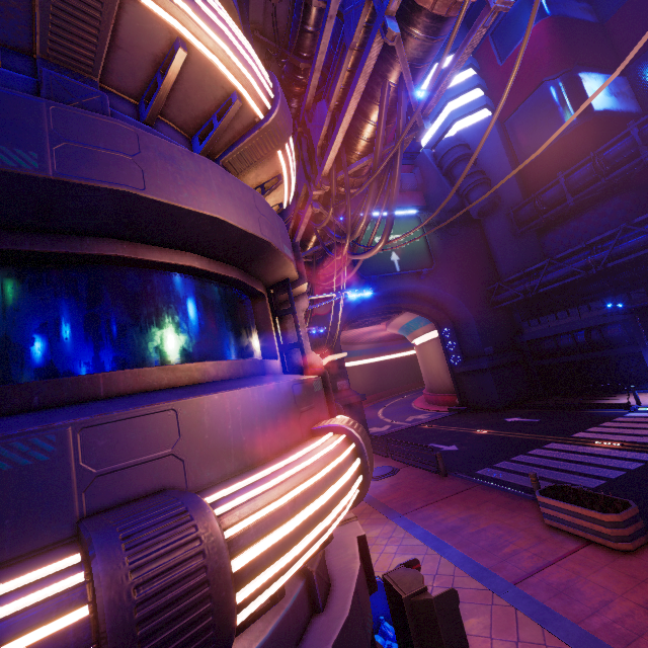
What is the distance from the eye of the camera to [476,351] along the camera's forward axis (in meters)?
29.9

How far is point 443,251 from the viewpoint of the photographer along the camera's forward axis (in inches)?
1205

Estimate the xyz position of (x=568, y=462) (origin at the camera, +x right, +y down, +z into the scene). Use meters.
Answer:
(10.34, 5.84, 13.70)

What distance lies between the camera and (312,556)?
291 cm

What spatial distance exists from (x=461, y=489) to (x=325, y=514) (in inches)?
509

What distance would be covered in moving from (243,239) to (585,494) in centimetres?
1071

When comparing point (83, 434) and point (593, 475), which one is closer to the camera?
point (83, 434)

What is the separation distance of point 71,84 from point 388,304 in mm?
29087

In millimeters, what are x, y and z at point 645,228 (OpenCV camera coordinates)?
(19704, -5865, 19859)

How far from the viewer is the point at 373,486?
15.7m

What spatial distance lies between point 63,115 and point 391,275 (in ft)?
87.5

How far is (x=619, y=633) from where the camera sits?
5586 mm

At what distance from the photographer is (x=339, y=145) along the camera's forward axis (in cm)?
790

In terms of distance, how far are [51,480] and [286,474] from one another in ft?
4.54

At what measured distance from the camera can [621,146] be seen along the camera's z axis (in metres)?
22.4

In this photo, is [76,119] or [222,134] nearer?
[76,119]

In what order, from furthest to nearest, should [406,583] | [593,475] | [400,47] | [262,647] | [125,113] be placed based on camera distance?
[593,475], [400,47], [406,583], [125,113], [262,647]

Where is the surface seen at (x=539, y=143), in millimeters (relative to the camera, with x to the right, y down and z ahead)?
(19642, -16499, 29578)

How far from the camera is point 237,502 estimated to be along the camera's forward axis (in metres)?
1.96

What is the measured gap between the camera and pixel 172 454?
2.25 meters

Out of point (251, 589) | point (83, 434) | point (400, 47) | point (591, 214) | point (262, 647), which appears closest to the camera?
point (251, 589)

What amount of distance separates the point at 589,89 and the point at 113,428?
39.8 meters

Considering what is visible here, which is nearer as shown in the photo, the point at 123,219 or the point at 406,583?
the point at 123,219
